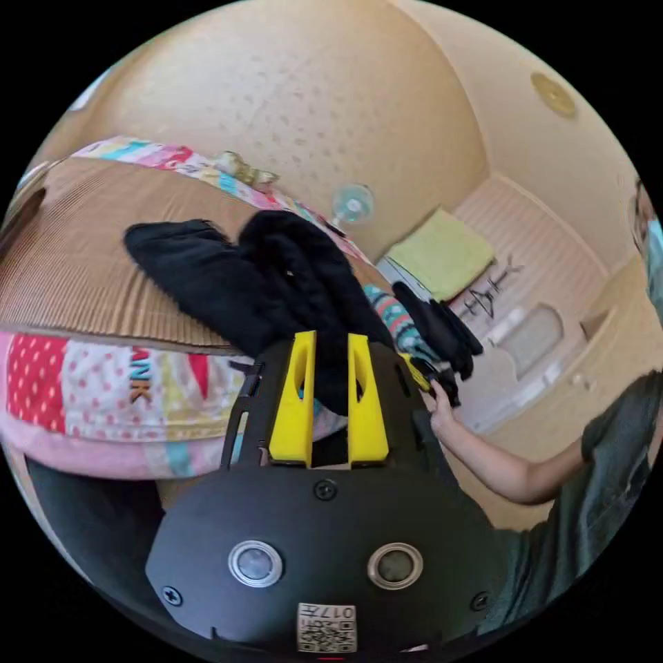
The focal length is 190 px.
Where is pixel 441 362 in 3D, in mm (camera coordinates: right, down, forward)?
(508, 110, 826)

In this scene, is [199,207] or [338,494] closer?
[338,494]

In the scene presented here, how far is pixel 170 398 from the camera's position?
17.5cm

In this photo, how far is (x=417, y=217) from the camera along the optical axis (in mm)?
2193

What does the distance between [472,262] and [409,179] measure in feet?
4.039

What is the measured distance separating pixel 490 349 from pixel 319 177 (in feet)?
8.661

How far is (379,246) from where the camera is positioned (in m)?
2.402

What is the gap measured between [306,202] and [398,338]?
1.663m

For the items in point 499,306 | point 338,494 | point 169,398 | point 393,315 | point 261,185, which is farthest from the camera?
point 499,306

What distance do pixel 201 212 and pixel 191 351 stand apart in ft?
1.702

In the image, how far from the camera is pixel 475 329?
203.4 centimetres

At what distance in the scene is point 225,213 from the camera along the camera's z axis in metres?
0.543

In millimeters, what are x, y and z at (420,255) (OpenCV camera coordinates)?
(1135, -1073, 2235)

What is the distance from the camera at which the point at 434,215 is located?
215.8 cm

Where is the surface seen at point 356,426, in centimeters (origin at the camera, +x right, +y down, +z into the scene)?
(0.9, 3.4, 7.1)

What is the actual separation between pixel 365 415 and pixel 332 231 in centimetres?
184.6

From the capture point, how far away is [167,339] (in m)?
0.200

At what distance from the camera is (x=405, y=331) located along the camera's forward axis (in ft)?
2.334

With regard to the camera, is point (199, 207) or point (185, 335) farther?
point (199, 207)

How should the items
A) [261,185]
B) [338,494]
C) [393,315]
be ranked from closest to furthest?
[338,494] → [393,315] → [261,185]

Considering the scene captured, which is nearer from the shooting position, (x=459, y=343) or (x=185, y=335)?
(x=185, y=335)

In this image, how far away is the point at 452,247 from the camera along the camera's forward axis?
79.60 inches

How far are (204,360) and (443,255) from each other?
8.652 feet
